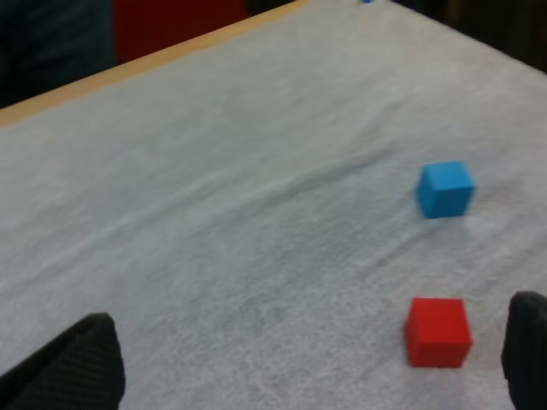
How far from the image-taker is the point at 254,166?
0.59 metres

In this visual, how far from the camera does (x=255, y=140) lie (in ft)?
2.04

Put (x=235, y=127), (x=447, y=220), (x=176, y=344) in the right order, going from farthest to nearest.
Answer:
(x=235, y=127), (x=447, y=220), (x=176, y=344)

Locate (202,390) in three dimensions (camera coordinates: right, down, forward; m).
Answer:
(-0.061, 0.132, 0.390)

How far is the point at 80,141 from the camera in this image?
618mm

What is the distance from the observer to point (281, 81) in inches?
28.34

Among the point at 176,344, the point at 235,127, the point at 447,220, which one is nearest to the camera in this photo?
the point at 176,344

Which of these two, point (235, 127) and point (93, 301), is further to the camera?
point (235, 127)

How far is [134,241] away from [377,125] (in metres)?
0.33

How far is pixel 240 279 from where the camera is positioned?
0.47 meters

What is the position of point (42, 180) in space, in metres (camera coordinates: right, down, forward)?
(-0.261, -0.036, 0.566)

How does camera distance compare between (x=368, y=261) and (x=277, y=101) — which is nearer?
(x=368, y=261)

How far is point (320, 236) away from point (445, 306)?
150 millimetres

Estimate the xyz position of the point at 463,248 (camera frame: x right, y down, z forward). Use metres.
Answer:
(0.169, 0.032, 0.495)

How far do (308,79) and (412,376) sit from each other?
0.45m

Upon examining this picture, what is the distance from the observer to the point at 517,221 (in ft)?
1.71

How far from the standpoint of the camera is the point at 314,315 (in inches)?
17.30

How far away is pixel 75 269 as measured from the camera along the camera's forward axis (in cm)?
47.5

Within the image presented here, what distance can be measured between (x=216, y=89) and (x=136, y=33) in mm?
389

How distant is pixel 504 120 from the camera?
653 mm

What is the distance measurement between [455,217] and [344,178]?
0.12 metres

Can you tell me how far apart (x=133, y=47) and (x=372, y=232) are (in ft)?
2.33

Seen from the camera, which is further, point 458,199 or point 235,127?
point 235,127
